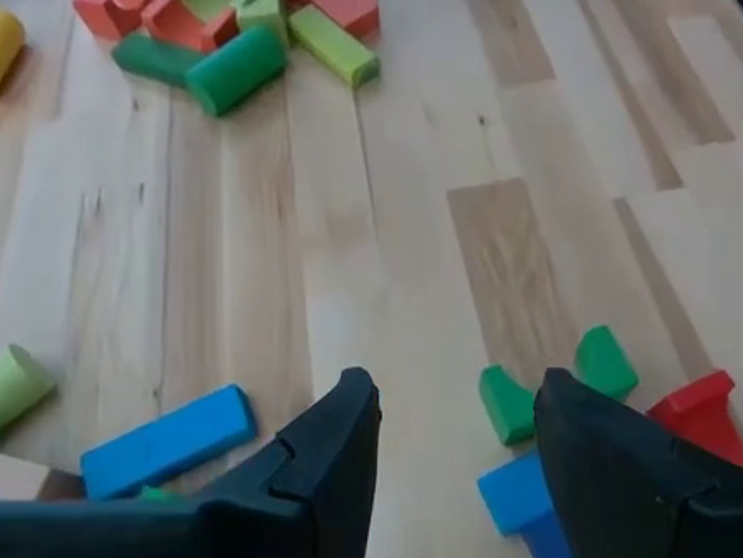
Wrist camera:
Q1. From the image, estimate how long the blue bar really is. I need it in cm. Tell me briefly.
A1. The estimated length of the blue bar is 7.8 cm.

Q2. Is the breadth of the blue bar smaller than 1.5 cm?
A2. Nope

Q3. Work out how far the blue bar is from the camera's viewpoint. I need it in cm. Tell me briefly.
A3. The z-distance from the camera to the blue bar is 24.1 cm.

